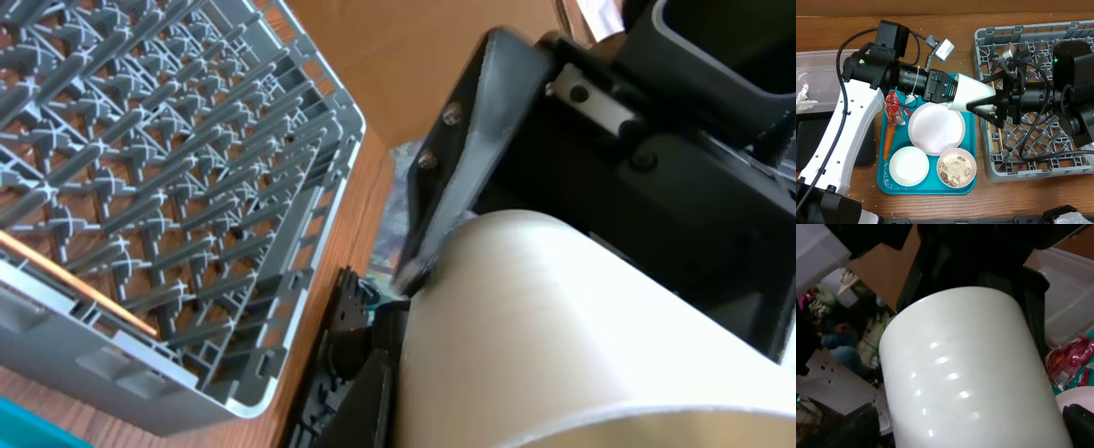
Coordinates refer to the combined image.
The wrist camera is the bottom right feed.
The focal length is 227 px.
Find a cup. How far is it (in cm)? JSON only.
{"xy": [967, 368], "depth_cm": 7.1}
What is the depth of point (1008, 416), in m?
0.065
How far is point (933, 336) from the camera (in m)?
0.078
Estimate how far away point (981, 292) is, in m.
0.087
